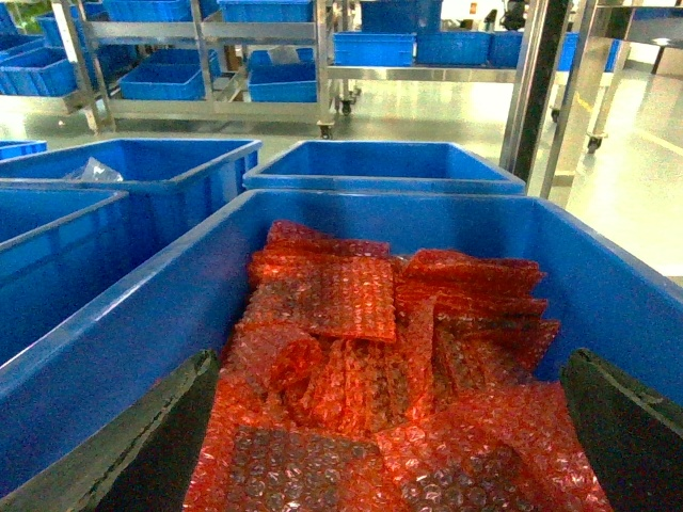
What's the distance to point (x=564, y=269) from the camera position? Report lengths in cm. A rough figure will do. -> The camera is 40 cm from point (x=564, y=269).
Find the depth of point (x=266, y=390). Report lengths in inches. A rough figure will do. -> Estimated at 11 in.
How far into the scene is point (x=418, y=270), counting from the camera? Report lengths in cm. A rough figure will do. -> 43 cm from the camera.
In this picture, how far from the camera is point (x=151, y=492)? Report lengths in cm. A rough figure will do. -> Close to 7 cm.
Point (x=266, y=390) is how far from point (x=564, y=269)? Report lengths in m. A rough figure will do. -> Somewhere around 0.29 m.
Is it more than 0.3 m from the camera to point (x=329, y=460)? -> No.
